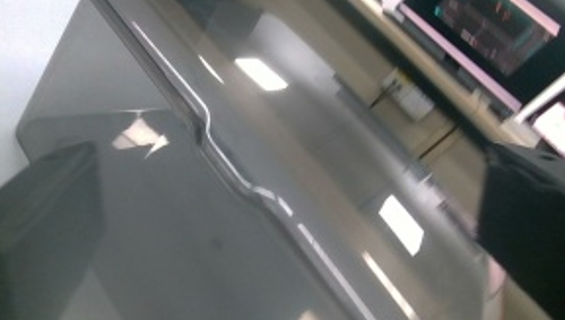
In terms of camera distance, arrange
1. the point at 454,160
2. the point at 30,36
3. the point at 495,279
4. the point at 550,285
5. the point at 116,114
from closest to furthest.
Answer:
1. the point at 550,285
2. the point at 116,114
3. the point at 495,279
4. the point at 30,36
5. the point at 454,160

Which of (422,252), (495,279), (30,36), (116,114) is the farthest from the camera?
(30,36)

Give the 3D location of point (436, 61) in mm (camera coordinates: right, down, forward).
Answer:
(539, -347, 1517)

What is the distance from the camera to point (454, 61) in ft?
5.39

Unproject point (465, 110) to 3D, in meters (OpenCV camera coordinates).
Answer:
(0.428, -0.117, 1.025)

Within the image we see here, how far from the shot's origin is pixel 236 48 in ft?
0.71

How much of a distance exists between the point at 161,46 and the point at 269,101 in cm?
5.7

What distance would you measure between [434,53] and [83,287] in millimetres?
1610

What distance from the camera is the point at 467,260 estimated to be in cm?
23.3

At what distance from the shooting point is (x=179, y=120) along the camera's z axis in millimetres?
158

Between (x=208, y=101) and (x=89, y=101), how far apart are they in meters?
0.06

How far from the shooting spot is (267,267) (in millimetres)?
149

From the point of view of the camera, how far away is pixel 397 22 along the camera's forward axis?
157.7cm

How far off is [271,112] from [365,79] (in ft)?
4.23

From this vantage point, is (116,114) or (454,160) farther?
(454,160)

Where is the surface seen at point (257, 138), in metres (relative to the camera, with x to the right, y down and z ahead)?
(-0.010, -0.009, 0.165)

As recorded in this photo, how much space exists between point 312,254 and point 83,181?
0.269 ft

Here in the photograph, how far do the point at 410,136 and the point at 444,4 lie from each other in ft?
1.90

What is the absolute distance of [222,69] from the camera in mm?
187

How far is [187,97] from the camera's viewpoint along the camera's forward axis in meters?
0.16

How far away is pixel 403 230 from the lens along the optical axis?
0.20 m

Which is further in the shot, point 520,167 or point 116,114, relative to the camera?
point 116,114

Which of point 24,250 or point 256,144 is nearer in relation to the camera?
point 24,250
